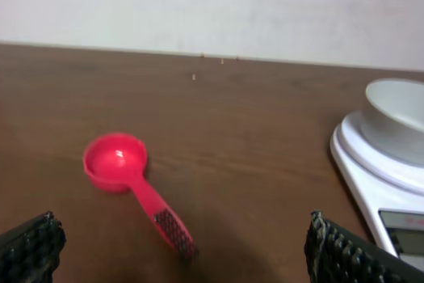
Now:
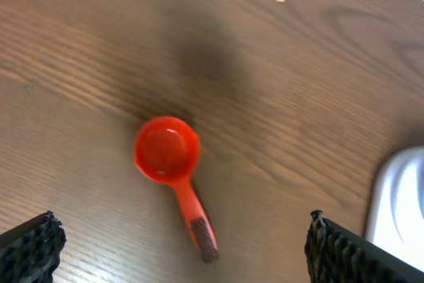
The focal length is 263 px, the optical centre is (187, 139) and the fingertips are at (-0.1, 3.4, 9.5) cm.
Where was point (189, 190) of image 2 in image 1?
[147, 186]
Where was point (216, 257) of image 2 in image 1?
[195, 251]
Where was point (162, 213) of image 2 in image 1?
[125, 222]
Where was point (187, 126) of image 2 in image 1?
[133, 138]
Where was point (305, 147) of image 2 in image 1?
[253, 148]
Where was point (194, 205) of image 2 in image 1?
[155, 199]
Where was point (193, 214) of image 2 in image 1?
[156, 207]
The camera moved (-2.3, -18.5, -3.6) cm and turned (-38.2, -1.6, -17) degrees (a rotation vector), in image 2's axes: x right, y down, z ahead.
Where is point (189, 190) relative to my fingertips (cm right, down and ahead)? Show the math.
In image 1: (147, 186)
Lens distortion: small
Without the rotation = (147, 186) rotated by (38.2, 1.6, 17) degrees = (166, -14)
Disparity in y = -14 − 190 = -204 px
Pixels from centre = -14 − 139 = -153 px
Depth = (focal length × move down − pixels from centre × move ahead) ÷ disparity = (263 × (-18.5) − (-153) × (-3.6)) ÷ (-204) = (-4865.5 − 550.8) ÷ (-204) = -5416.3 ÷ (-204) = 26.6 cm
Right of the camera = (x − centre x) × depth ÷ focal length = (189 − 187) × 26.6 ÷ 263 = 0.2 cm
Down from the camera = (y − centre y) × depth ÷ focal length = (190 − 139) × 26.6 ÷ 263 = 5.2 cm
Offset = (right, down, depth) − fingertips = (0.2, 5.2, 26.6) − (-0.1, 3.4, 9.5) = (0.3, 1.8, 17.1) cm
Would the fingertips close on that exact spot? no
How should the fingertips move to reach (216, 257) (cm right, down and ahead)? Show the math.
In image 1: (195, 251)
Lens distortion: small
Without the rotation = (195, 251) rotated by (38.2, 1.6, 17) degrees = (196, 69)
Disparity in y = 69 − 257 = -188 px
Pixels from centre = 69 − 139 = -70 px
Depth = (focal length × move down − pixels from centre × move ahead) ÷ disparity = (263 × (-18.5) − (-70) × (-3.6)) ÷ (-188) = (-4865.5 − 252) ÷ (-188) = -5117.5 ÷ (-188) = 27.2 cm
Right of the camera = (x − centre x) × depth ÷ focal length = (216 − 187) × 27.2 ÷ 263 = 3.0 cm
Down from the camera = (y − centre y) × depth ÷ focal length = (257 − 139) × 27.2 ÷ 263 = 12.2 cm
Offset = (right, down, depth) − fingertips = (3.0, 12.2, 27.2) − (-0.1, 3.4, 9.5) = (3.1, 8.8, 17.7) cm
Would the fingertips close on that exact spot? no
